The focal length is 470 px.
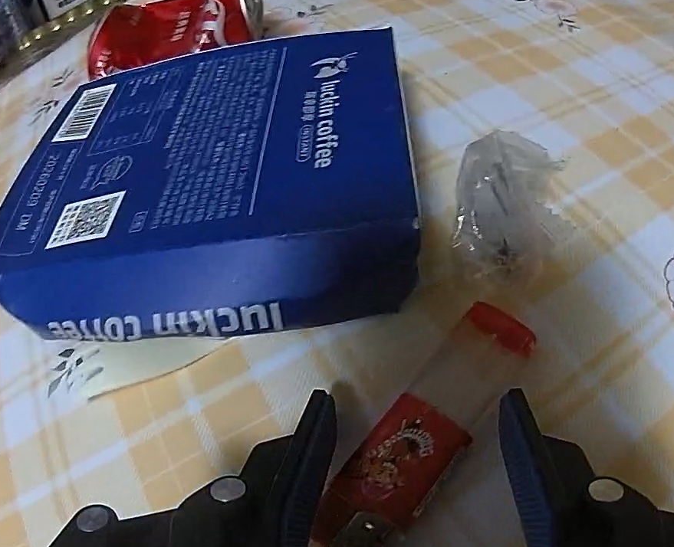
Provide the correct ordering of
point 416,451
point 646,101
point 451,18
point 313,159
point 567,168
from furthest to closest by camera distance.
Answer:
point 451,18 > point 646,101 > point 567,168 > point 313,159 > point 416,451

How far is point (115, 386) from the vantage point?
0.147 m

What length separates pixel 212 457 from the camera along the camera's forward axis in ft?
0.423

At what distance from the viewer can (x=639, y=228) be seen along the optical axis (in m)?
0.151

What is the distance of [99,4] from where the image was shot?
50.5cm

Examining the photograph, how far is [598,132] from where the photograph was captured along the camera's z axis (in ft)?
0.604

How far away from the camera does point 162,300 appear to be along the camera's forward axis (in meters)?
0.121

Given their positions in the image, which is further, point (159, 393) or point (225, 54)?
point (225, 54)

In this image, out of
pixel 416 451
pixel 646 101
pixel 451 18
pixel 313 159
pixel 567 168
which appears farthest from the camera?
pixel 451 18

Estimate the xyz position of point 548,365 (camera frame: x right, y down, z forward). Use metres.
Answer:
(0.062, 0.028, 0.129)

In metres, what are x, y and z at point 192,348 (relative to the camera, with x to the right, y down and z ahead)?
(-0.048, 0.025, 0.151)

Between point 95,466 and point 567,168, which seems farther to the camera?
point 567,168

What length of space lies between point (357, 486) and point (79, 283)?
9.6 cm

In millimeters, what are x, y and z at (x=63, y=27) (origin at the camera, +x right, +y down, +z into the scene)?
(-378, -318, 487)

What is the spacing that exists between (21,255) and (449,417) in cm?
14.3

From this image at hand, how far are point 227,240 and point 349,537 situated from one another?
0.262 ft

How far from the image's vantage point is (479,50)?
0.769 feet

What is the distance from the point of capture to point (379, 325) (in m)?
0.146

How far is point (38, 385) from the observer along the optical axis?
5.99 inches

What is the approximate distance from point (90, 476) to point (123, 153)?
11.0 centimetres

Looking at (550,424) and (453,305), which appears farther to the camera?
(453,305)

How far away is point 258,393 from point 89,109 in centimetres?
14.2

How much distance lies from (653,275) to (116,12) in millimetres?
298
